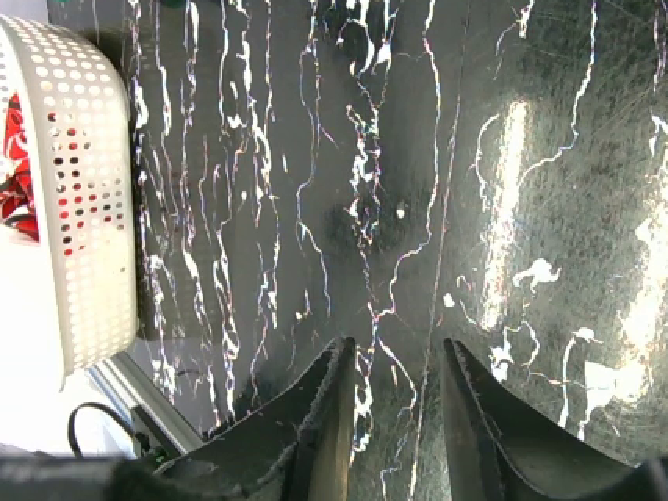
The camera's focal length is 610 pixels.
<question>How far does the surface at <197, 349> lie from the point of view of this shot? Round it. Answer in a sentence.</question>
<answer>The surface at <197, 349> appears at a camera distance of 0.54 m.</answer>
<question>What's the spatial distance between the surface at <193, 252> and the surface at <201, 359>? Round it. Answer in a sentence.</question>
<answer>The straight-line distance between the surface at <193, 252> and the surface at <201, 359> is 0.10 m.</answer>
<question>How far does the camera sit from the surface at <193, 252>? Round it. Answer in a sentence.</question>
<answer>The distance from the camera to the surface at <193, 252> comes out to 0.51 m.</answer>
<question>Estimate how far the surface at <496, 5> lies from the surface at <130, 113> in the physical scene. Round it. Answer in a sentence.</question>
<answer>The direct distance between the surface at <130, 113> and the surface at <496, 5> works out to 0.41 m.</answer>
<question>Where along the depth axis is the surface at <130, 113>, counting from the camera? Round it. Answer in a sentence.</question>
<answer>The surface at <130, 113> lies at roughly 0.56 m from the camera.</answer>
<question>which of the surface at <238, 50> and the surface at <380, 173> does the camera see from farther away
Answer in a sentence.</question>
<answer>Out of the surface at <238, 50> and the surface at <380, 173>, the one further from the camera is the surface at <238, 50>.</answer>
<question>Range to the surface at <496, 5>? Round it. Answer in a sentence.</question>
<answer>In camera coordinates, the surface at <496, 5> has a depth of 0.23 m.</answer>
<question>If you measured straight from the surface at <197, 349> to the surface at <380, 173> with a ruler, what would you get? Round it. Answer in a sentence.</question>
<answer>As the crow flies, the surface at <197, 349> to the surface at <380, 173> is 0.30 m.</answer>
